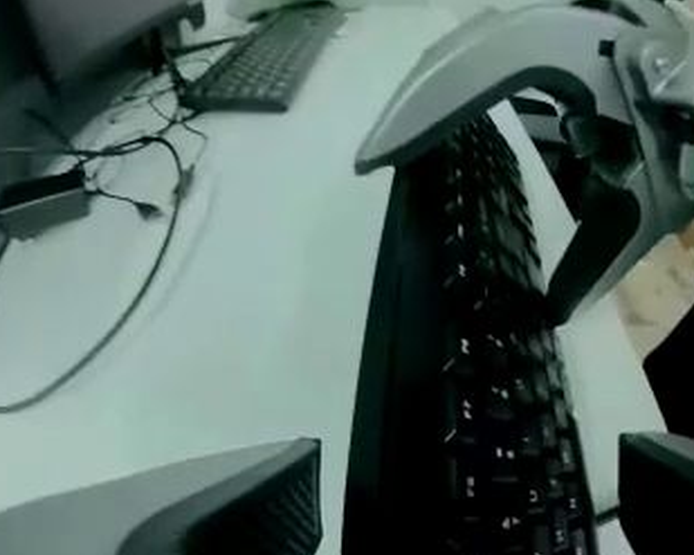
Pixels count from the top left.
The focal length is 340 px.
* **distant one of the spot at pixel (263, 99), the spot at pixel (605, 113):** the spot at pixel (263, 99)
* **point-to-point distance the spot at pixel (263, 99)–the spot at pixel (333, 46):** 26 centimeters
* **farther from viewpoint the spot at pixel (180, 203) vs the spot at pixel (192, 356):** the spot at pixel (180, 203)
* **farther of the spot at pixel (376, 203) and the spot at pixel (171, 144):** the spot at pixel (171, 144)
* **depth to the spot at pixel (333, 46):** 56 centimeters
